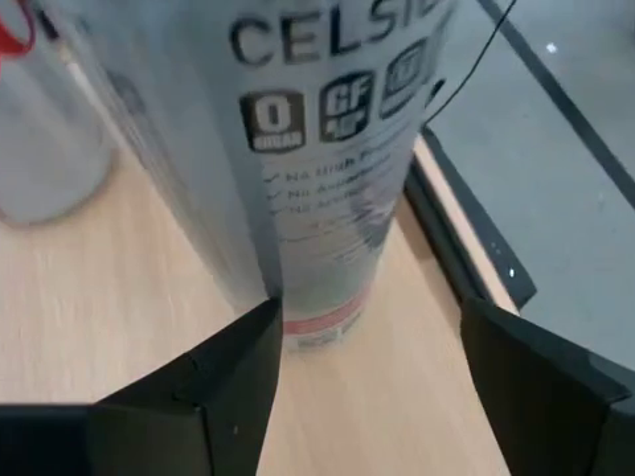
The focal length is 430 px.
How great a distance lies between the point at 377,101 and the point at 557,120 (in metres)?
1.68

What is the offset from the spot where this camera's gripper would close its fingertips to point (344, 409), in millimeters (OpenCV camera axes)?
(-5, 46, 55)

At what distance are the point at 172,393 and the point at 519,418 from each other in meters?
0.06

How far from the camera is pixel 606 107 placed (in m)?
1.49

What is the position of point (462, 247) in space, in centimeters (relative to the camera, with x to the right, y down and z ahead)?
(11.5, 0.8, 33.7)

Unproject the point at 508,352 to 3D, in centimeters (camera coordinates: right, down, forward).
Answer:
(3.7, 2.2, 8.2)

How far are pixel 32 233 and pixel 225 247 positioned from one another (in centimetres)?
15.0

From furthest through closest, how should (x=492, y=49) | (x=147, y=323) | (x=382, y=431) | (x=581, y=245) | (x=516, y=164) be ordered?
(x=492, y=49)
(x=516, y=164)
(x=581, y=245)
(x=147, y=323)
(x=382, y=431)

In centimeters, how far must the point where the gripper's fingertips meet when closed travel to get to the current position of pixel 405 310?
7.5

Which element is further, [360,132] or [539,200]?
[539,200]

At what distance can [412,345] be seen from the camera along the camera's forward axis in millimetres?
173

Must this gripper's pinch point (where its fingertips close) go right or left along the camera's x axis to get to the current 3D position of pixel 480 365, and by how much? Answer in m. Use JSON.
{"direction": "right", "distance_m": 0.021}

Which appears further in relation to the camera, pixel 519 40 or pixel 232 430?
pixel 519 40

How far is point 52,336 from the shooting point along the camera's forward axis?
0.18 meters

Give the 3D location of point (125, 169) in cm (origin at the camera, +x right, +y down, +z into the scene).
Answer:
(-9.3, -3.3, 21.3)

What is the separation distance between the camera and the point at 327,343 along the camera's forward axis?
16.7cm

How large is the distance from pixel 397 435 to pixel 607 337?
4.097ft

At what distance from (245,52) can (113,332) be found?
6.29 inches

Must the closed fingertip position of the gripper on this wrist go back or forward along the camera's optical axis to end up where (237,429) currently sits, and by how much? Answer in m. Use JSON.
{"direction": "back", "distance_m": 0.037}

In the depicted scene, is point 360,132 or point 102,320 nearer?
point 360,132

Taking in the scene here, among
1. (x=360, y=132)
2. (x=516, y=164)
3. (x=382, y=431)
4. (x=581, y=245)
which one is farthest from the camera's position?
(x=516, y=164)

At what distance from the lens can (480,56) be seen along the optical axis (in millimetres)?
1608

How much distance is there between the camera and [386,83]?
0.197ft

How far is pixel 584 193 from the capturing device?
1.33 m

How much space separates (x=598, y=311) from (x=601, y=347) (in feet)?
0.33

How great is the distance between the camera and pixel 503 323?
8.7cm

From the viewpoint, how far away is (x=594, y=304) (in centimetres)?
117.0
